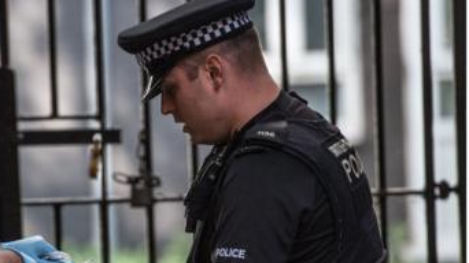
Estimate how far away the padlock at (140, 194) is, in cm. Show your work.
Opposite edges: (141, 177), (141, 207)
Actual size ≈ 9.5 cm
Size in the image = 207 - 177 = 30 px
Focal length ≈ 2320 px
Distance from the camera = focal length × actual size / size in the image = 2320 × 9.5 / 30 = 734.7 cm
